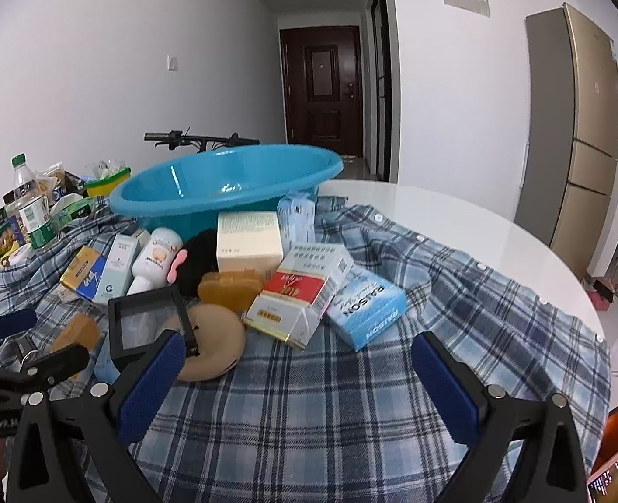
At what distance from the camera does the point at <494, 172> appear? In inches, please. Around 54.7in.
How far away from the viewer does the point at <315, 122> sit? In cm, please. It's 380.2cm away.
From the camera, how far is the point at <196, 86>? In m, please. That's 1.386m.
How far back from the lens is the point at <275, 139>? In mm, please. Estimated at 3330mm.
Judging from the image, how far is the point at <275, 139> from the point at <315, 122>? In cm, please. Looks like 87.7cm.
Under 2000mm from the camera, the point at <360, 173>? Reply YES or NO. NO
